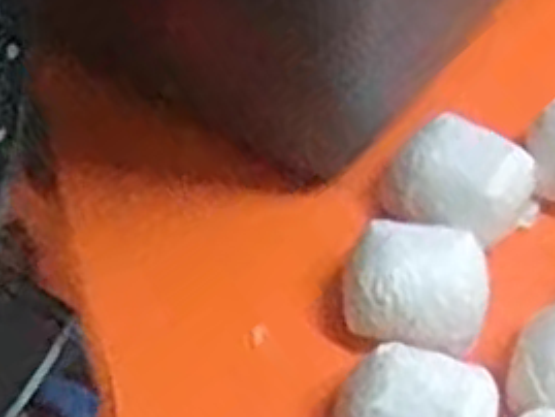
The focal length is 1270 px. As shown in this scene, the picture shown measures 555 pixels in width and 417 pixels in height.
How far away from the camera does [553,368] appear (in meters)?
0.677

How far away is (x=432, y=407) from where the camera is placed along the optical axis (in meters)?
0.649

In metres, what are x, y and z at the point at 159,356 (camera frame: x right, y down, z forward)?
(-0.067, 0.084, 0.720)

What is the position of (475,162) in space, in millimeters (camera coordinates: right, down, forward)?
(118, -28, 751)

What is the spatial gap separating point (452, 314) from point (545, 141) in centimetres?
14.7

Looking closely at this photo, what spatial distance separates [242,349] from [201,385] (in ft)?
0.102

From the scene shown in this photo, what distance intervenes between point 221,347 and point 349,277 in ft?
0.276

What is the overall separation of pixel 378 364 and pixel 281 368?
0.262ft

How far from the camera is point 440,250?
71.7 cm

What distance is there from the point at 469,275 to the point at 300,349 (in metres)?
0.108

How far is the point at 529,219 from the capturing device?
0.796 meters

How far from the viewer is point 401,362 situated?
667 millimetres

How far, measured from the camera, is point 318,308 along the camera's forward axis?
2.461ft

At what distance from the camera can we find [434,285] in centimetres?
71.3

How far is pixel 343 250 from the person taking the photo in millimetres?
761

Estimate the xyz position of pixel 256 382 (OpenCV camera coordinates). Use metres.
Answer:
(-0.012, 0.101, 0.734)

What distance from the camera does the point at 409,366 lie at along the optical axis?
2.178ft
